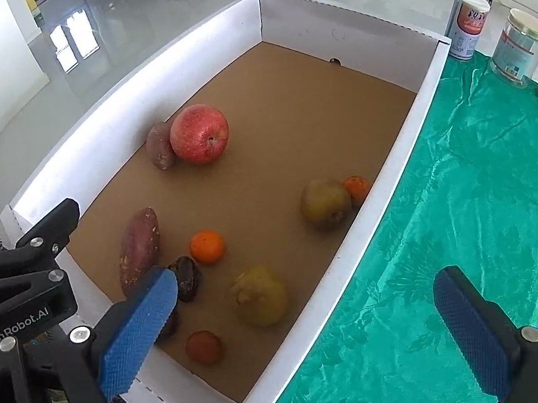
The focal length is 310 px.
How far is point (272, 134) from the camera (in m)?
0.369
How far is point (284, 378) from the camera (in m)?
0.147
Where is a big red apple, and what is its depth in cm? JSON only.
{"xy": [200, 131], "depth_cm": 30.9}
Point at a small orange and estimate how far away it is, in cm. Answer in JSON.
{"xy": [206, 245], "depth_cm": 27.3}
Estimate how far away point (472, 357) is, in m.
0.071
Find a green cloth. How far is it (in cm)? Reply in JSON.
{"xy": [506, 191], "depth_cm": 33.0}
